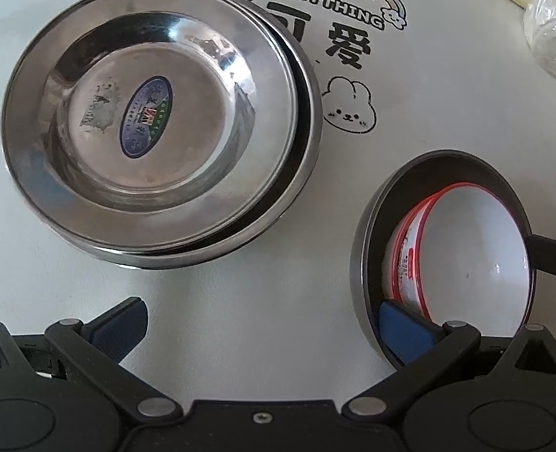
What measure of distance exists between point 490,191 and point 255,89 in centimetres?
14.5

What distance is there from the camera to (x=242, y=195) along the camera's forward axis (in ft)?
0.567

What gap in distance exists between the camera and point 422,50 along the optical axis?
0.811 feet

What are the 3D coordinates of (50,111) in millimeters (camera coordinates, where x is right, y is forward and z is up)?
(-125, 161, 62)

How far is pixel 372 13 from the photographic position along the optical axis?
0.793 ft

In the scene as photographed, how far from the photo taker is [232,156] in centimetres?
18.6

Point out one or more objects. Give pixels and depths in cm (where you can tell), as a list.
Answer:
- printed rabbit [350,107]: 22.4 cm
- steel plates [158,121]: 18.6 cm
- tabletop [259,246]
- dark metal bowl [365,270]
- red-rimmed white bowl [471,251]: 17.5 cm

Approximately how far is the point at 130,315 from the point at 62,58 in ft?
0.494

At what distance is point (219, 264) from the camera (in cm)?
19.3

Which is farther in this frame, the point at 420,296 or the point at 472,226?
the point at 472,226

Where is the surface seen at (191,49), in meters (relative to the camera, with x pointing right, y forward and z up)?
(-0.050, 0.190, 0.105)

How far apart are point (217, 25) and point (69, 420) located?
0.204 meters

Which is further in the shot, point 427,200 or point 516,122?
point 516,122

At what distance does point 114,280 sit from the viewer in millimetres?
178

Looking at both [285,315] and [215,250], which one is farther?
[285,315]

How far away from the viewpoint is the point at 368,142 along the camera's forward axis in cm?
22.3

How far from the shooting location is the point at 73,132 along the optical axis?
0.561ft
